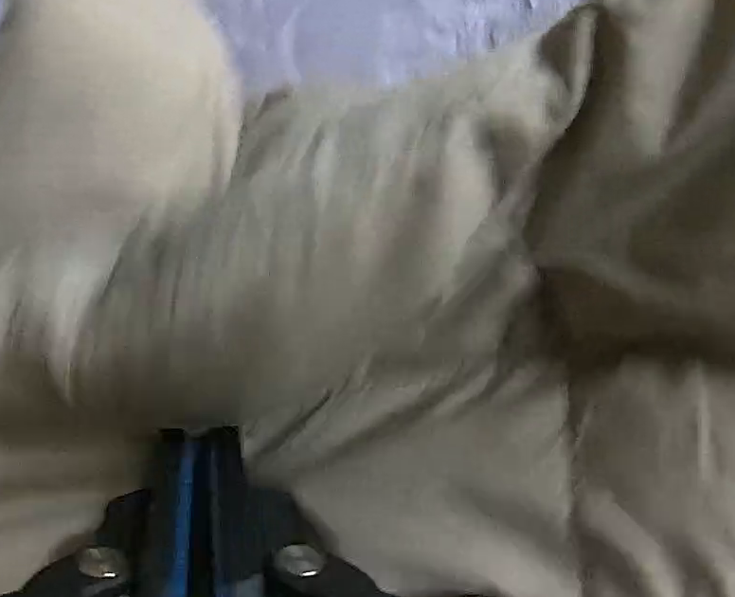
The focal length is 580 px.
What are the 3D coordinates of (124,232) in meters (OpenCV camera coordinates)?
(-0.048, -0.013, 0.108)

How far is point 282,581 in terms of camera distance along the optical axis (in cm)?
7.3

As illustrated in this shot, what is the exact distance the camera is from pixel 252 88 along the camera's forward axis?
15.5cm

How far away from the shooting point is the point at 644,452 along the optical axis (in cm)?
9.6

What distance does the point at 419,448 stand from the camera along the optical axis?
0.11 metres

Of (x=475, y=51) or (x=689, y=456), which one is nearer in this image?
(x=689, y=456)

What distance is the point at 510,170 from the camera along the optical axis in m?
0.11

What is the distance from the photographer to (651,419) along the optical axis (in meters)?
0.10

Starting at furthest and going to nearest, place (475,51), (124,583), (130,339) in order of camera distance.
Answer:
1. (475,51)
2. (130,339)
3. (124,583)

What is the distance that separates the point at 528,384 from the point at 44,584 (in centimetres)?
9.2

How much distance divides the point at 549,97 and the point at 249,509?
0.309ft

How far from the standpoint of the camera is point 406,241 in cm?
10.0

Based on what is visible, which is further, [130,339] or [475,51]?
[475,51]

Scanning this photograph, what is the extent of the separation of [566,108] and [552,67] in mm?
12

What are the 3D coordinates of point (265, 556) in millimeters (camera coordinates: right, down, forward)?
(-13, 38, 79)

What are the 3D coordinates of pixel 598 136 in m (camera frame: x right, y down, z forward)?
(0.046, -0.030, 0.104)

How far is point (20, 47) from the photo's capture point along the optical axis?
0.10 m

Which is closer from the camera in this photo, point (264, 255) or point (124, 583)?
point (124, 583)

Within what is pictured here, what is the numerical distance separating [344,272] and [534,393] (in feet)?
0.15

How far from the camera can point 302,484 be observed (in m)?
0.12

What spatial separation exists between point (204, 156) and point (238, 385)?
0.05 metres

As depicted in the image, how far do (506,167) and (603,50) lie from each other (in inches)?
1.36

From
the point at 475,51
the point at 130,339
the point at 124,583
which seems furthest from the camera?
the point at 475,51
